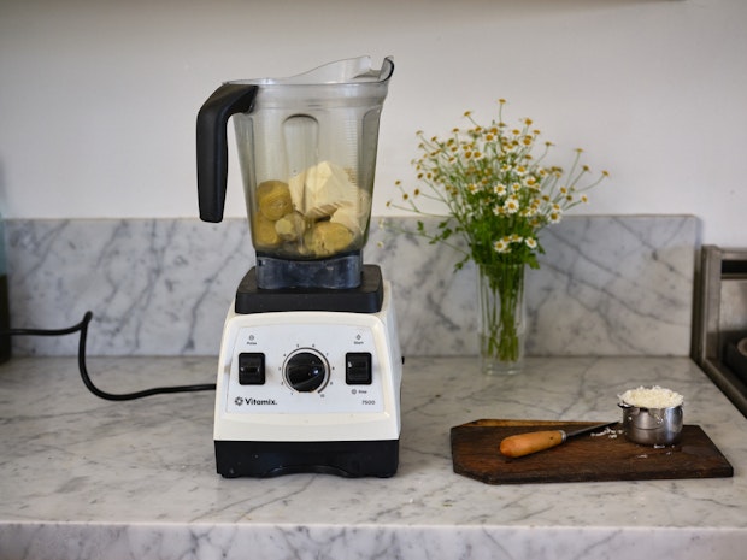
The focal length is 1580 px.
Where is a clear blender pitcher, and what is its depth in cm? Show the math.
Position in the image: (299, 168)
Edge pixels: (299, 286), (301, 74)
Apparent size = √((301 − 299)² + (286 − 74)²) = 212 px
Physical size ≈ 22.8 cm
Distance from the camera = focal length × physical size ÷ apparent size = 1580 × 22.8 ÷ 212 = 169.9 cm
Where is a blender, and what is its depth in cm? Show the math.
Position in the image: (305, 277)
Edge pixels: (298, 75), (312, 469)
Apparent size = √((312 − 298)² + (469 − 75)²) = 394 px
Physical size ≈ 41.4 cm
Distance from the camera = focal length × physical size ÷ apparent size = 1580 × 41.4 ÷ 394 = 166.0 cm
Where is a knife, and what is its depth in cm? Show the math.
Position in the image: (542, 440)
Edge pixels: (500, 449), (616, 423)
Apparent size = √((616 − 500)² + (449 − 423)²) = 119 px
Physical size ≈ 12.7 cm
Distance from the camera = focal length × physical size ÷ apparent size = 1580 × 12.7 ÷ 119 = 168.6 cm
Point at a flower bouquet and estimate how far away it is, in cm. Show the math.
Position in the image: (494, 214)
Edge pixels: (499, 101), (509, 371)
Apparent size = √((509 − 499)² + (371 − 101)²) = 270 px
Physical size ≈ 34.1 cm
Distance from the camera = focal length × physical size ÷ apparent size = 1580 × 34.1 ÷ 270 = 199.5 cm
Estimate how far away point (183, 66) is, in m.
2.087
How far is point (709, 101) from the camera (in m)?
2.058
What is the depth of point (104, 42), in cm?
208.6
